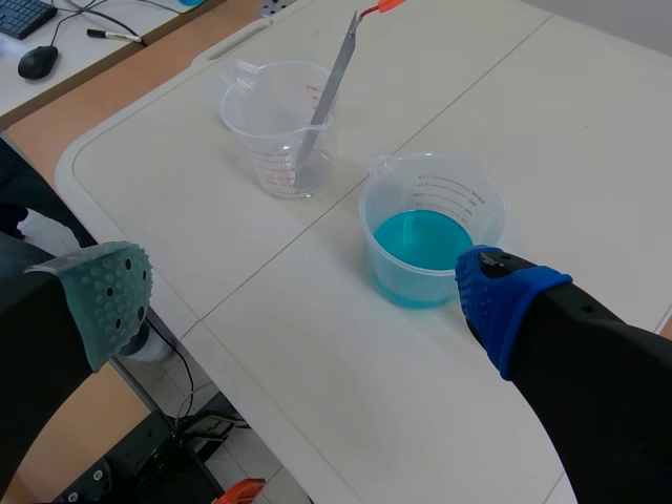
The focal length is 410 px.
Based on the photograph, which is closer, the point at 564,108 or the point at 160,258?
the point at 160,258

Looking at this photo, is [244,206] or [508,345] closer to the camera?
[508,345]

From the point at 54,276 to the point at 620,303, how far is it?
36.9 centimetres

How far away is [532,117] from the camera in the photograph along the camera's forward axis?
421 mm

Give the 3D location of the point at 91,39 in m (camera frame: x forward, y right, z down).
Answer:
(0.903, -0.558, -0.470)

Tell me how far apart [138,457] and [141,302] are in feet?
1.499

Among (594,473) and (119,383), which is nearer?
(594,473)

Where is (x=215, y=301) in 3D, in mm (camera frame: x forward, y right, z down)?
(339, -104, 43)

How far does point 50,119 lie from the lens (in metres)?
0.805

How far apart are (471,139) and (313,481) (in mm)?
334

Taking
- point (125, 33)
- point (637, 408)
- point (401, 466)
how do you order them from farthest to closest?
point (125, 33) → point (401, 466) → point (637, 408)

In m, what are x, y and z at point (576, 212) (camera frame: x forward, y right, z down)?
(0.364, 0.210, -0.033)

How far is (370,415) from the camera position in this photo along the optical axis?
29.0 centimetres

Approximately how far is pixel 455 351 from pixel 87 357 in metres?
0.264

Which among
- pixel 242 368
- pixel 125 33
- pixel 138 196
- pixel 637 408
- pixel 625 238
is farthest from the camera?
pixel 125 33

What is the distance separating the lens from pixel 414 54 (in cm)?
47.8

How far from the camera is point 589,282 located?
332 millimetres

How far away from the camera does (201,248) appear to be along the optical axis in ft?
1.196

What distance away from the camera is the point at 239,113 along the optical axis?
0.351 metres

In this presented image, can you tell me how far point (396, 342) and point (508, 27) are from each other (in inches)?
16.35

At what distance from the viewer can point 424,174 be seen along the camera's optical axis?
11.76 inches

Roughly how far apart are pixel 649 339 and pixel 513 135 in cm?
38.9

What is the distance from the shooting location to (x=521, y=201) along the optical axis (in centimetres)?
37.3
